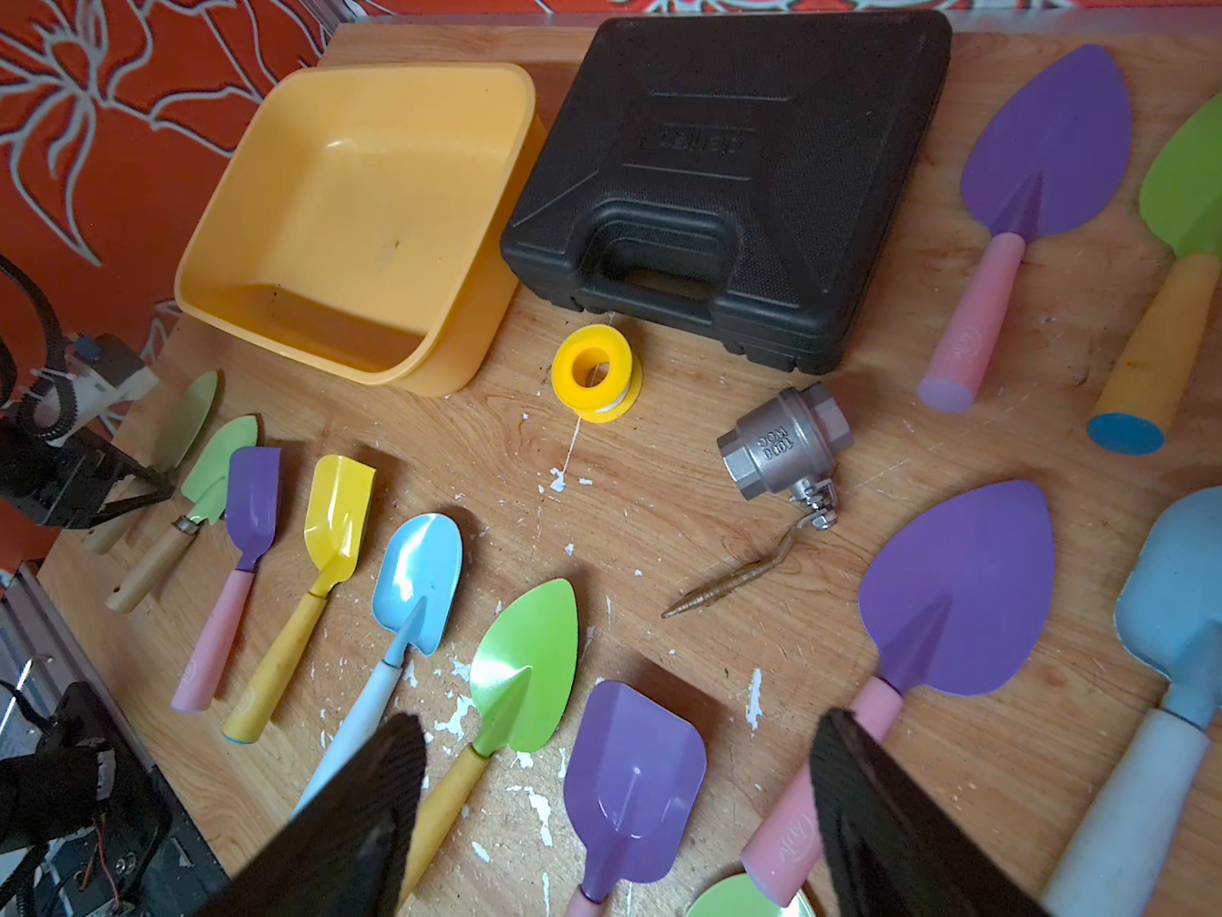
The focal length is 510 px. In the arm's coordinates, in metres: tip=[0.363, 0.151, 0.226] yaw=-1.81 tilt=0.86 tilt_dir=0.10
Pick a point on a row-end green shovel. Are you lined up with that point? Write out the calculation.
Row-end green shovel: pixel (1211, 192)
Going straight down, the gripper lands at: (762, 676)
Offset right in the picture ≈ 0.241 m
Offset up in the picture ≈ 0.217 m
Picture right, in the arm's axes = (cos(yaw), sin(yaw)) = (cos(-1.81), sin(-1.81)) = (-0.237, -0.972)
Picture up, in the arm's axes = (-sin(yaw), cos(yaw)) = (0.972, -0.237)
Move = offset right × picture right + offset up × picture up = 0.241 × (-0.237, -0.972) + 0.217 × (0.972, -0.237) = (0.154, -0.286) m
Goal = tip + move = (0.363, 0.151) + (0.154, -0.286) = (0.517, -0.135) m
Length of the move = √(0.154² + (-0.286)²) = 0.325 m
Lined up (within 0.02 m)? 0.325 ≥ 0.02, so no
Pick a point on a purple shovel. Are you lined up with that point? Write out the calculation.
Purple shovel: pixel (636, 766)
Going straight down, the gripper lands at: (762, 676)
Offset right in the picture ≈ -0.070 m
Offset up in the picture ≈ -0.044 m
Picture right, in the arm's axes = (cos(yaw), sin(yaw)) = (cos(-1.81), sin(-1.81)) = (-0.237, -0.972)
Picture up, in the arm's axes = (-sin(yaw), cos(yaw)) = (0.972, -0.237)
Move = offset right × picture right + offset up × picture up = -0.070 × (-0.237, -0.972) + (-0.044) × (0.972, -0.237) = (-0.026, 0.078) m
Goal = tip + move = (0.363, 0.151) + (-0.026, 0.078) = (0.337, 0.229) m
Length of the move = √((-0.026)² + 0.078²) = 0.082 m
Lined up (within 0.02 m)? 0.082 ≥ 0.02, so no
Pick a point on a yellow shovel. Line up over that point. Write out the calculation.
Yellow shovel: pixel (341, 479)
Going straight down, the gripper lands at: (762, 676)
Offset right in the picture ≈ -0.314 m
Offset up in the picture ≈ 0.128 m
Picture right, in the arm's axes = (cos(yaw), sin(yaw)) = (cos(-1.81), sin(-1.81)) = (-0.237, -0.972)
Picture up, in the arm's axes = (-sin(yaw), cos(yaw)) = (0.972, -0.237)
Move = offset right × picture right + offset up × picture up = -0.314 × (-0.237, -0.972) + 0.128 × (0.972, -0.237) = (0.199, 0.275) m
Goal = tip + move = (0.363, 0.151) + (0.199, 0.275) = (0.562, 0.426) m
Length of the move = √(0.199² + 0.275²) = 0.339 m
Already lined up (within 0.02 m)? 0.339 ≥ 0.02, so no
